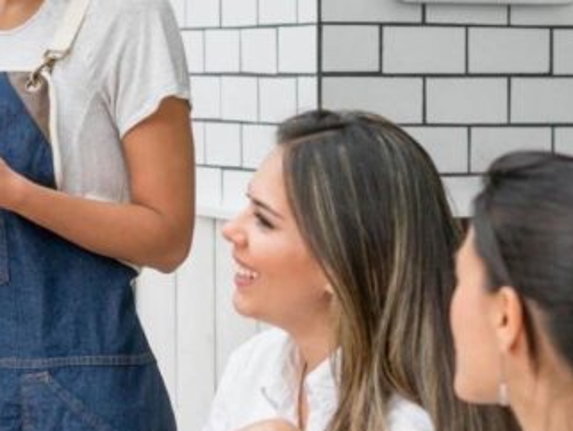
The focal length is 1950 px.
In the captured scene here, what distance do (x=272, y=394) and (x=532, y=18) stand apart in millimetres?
1661

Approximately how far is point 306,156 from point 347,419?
11.8 inches

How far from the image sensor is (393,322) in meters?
2.20

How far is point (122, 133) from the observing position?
2.56 m

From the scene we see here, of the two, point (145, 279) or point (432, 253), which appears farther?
point (145, 279)

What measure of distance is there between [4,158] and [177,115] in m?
0.24

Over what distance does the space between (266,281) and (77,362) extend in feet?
1.11

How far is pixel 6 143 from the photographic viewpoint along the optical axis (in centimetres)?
252

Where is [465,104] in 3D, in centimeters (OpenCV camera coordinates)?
(34, -21, 379)

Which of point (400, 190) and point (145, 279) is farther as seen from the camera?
point (145, 279)

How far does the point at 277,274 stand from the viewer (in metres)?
2.26

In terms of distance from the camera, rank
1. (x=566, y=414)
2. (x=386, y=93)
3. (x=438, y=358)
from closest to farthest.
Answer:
(x=566, y=414)
(x=438, y=358)
(x=386, y=93)

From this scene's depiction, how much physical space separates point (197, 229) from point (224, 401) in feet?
5.45

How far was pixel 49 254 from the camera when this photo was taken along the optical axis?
2.50 meters

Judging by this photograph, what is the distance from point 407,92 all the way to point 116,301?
1335mm

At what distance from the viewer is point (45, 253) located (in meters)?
2.50

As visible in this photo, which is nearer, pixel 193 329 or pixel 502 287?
pixel 502 287

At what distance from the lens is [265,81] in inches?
150

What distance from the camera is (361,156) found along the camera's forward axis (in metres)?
2.21

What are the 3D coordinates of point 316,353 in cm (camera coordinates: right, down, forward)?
(4, 16, 232)

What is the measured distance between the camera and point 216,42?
4.01 m

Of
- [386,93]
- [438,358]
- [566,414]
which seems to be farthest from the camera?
[386,93]

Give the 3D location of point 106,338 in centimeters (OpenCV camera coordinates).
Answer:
(-23, 16, 250)
